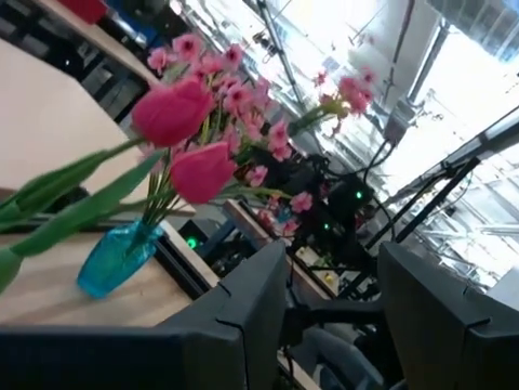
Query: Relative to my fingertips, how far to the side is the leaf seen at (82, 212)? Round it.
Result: Left: 15 centimetres
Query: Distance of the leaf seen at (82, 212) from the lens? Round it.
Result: 21 centimetres
